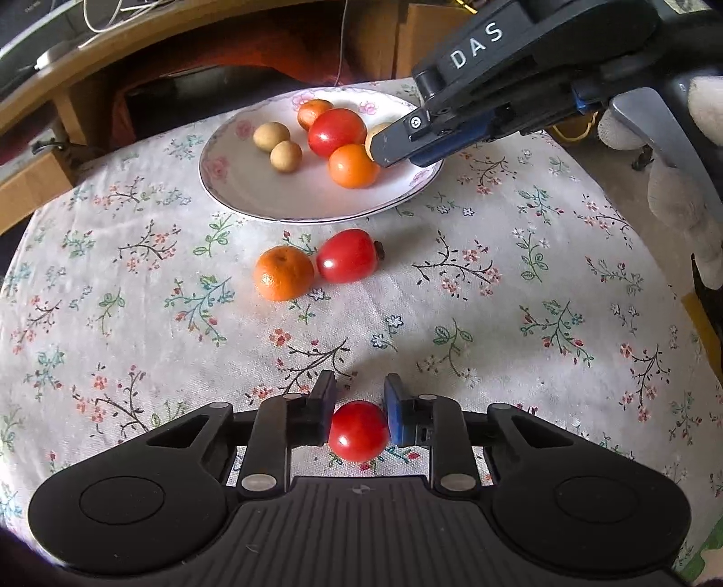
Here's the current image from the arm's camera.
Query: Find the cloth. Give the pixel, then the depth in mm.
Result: column 520, row 294, 199mm
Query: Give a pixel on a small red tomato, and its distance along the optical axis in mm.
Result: column 356, row 431, 135mm
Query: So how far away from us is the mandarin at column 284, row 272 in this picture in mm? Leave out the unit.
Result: 179
